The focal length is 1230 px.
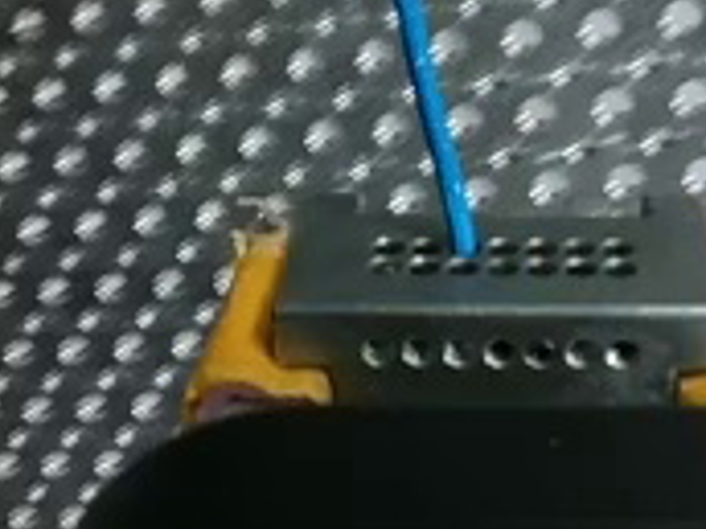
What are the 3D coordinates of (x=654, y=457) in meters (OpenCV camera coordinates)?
(0.021, 0.013, 0.083)

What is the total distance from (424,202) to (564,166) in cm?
4.1

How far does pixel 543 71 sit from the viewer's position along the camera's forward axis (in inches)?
11.97

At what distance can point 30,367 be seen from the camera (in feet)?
1.329

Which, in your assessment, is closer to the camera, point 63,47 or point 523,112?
point 523,112

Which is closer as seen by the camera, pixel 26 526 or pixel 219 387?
pixel 219 387

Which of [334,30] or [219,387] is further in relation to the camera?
[334,30]

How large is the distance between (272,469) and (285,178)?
26.2 cm

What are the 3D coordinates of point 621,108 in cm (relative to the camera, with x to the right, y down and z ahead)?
(6.7, -3.9, 30.0)

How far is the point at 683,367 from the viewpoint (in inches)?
4.58

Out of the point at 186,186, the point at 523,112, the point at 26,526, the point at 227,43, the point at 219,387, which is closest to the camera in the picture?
the point at 219,387

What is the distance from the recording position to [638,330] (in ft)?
0.376

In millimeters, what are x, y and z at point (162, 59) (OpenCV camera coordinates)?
(-52, -56, 343)

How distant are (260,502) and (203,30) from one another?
0.267 metres

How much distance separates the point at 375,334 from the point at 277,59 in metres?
0.222

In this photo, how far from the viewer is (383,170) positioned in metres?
0.332

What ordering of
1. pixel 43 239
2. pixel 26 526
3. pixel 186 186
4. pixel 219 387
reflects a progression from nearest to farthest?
pixel 219 387, pixel 186 186, pixel 43 239, pixel 26 526

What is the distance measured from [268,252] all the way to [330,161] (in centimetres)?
20.4

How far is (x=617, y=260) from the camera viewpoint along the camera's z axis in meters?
0.121

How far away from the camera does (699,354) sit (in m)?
0.115

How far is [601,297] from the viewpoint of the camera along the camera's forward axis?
116 millimetres

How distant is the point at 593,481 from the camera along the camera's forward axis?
8.1 cm
